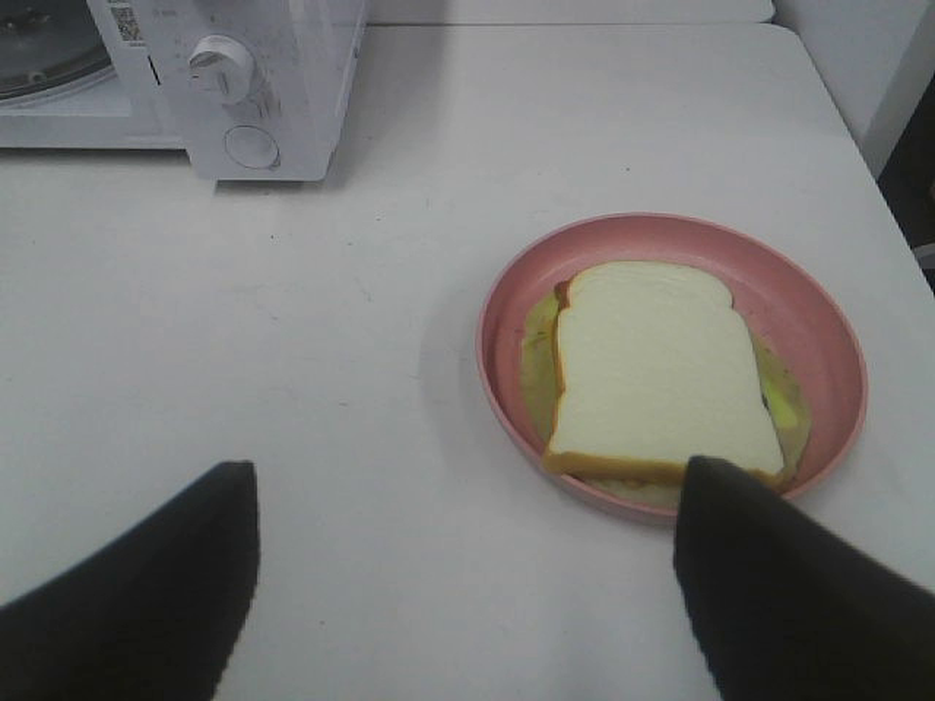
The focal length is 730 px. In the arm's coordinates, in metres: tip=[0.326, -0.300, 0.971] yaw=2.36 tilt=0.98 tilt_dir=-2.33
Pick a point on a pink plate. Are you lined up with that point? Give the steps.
Pink plate: at (826, 327)
Spot straight below the gripper: below the image
Gap right in the image ≈ 0.204 m
Gap up in the image ≈ 0.193 m
Image right, in the arm's axes = (cos(yaw), sin(yaw)) = (cos(2.36), sin(2.36)) = (-0.710, 0.704)
Image up, in the arm's axes = (-sin(yaw), cos(yaw)) = (-0.704, -0.710)
Move = gap right × image right + gap up × image up = 0.204 × (-0.710, 0.704) + 0.193 × (-0.704, -0.710) = (-0.281, 0.007) m
Target = tip + move = (0.326, -0.300) + (-0.281, 0.007) = (0.045, -0.293) m
Length of the move = √((-0.281)² + 0.007²) = 0.281 m
Lined up (within 0.02 m)? 0.281 ≥ 0.02, so no
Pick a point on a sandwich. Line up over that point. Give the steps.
Sandwich: at (658, 373)
Spot straight below the gripper: below the image
Gap right in the image ≈ 0.097 m
Gap up in the image ≈ 0.147 m
Image right, in the arm's axes = (cos(yaw), sin(yaw)) = (cos(2.36), sin(2.36)) = (-0.710, 0.704)
Image up, in the arm's axes = (-sin(yaw), cos(yaw)) = (-0.704, -0.710)
Move = gap right × image right + gap up × image up = 0.097 × (-0.710, 0.704) + 0.147 × (-0.704, -0.710) = (-0.172, -0.036) m
Target = tip + move = (0.326, -0.300) + (-0.172, -0.036) = (0.154, -0.336) m
Length of the move = √((-0.172)² + (-0.036)²) = 0.176 m
Lined up to begin with (within 0.02 m)? 0.176 ≥ 0.02, so no
